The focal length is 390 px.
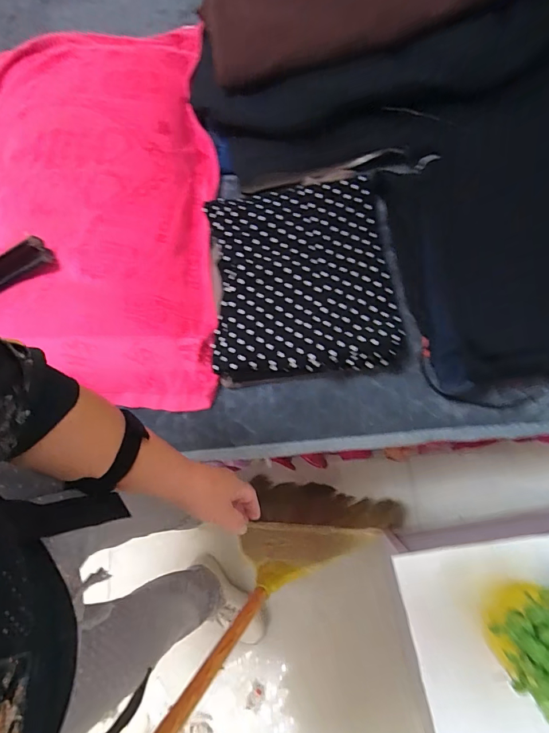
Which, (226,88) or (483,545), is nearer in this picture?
(483,545)

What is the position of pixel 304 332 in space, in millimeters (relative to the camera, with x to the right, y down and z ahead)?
(42, -47, 540)

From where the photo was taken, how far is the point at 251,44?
0.660 m

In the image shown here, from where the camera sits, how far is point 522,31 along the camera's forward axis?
0.511 metres

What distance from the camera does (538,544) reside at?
1.629ft

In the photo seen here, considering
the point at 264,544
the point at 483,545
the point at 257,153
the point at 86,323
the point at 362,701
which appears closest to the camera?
the point at 483,545

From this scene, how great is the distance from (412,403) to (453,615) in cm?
27.8

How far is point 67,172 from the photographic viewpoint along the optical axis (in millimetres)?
645

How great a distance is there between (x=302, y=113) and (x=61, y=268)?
17.41 inches

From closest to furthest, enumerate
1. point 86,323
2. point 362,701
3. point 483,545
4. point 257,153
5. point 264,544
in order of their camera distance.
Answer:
point 483,545 → point 86,323 → point 257,153 → point 264,544 → point 362,701

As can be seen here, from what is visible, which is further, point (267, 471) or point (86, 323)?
point (267, 471)

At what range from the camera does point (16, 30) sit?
835mm

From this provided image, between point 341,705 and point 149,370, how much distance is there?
0.907 metres

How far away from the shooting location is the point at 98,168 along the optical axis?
64.1 centimetres

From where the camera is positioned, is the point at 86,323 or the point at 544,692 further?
the point at 86,323

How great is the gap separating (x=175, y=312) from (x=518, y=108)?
0.605 m

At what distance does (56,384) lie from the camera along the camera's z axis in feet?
1.110

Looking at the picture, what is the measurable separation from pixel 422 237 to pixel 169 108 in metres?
0.493

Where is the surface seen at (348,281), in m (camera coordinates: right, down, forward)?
(0.108, -0.123, 0.565)

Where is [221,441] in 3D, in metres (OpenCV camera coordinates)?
(-0.081, 0.115, 0.592)

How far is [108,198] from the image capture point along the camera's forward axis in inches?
24.57

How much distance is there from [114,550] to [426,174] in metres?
0.946

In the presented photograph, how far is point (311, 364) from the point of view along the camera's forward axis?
0.527m
